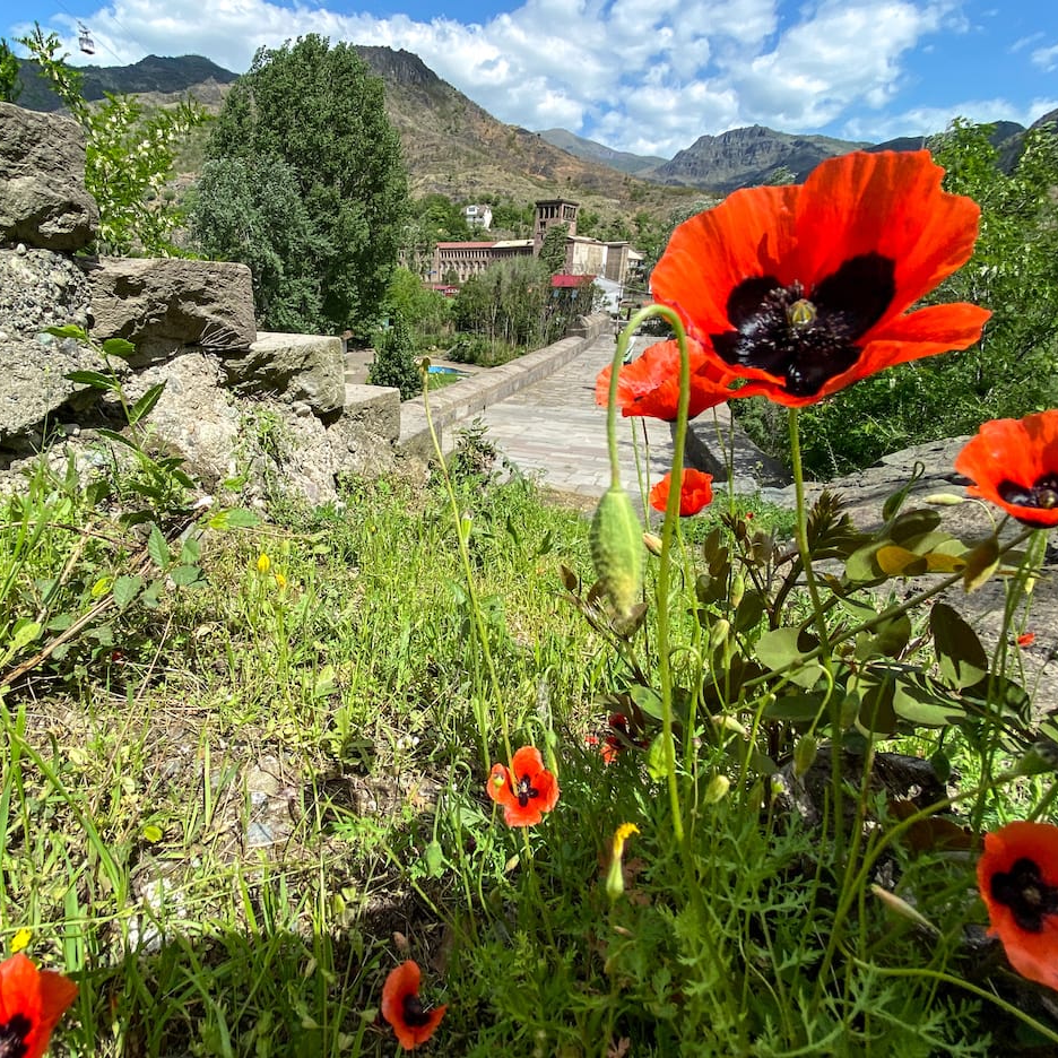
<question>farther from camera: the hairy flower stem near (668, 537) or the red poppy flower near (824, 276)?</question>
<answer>the red poppy flower</answer>
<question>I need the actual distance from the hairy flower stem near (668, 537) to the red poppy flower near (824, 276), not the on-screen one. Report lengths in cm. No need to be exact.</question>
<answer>7 cm</answer>
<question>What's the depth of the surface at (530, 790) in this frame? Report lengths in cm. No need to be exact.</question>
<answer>21 cm</answer>
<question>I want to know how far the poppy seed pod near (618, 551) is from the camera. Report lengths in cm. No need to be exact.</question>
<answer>13 cm</answer>
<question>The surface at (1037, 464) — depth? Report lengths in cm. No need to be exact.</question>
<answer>14 cm</answer>
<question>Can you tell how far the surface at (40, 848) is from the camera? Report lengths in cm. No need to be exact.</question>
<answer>22 cm</answer>
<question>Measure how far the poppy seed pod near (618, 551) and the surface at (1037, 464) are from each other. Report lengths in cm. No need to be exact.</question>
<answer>8 cm</answer>
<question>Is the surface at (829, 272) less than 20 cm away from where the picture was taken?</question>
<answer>yes</answer>
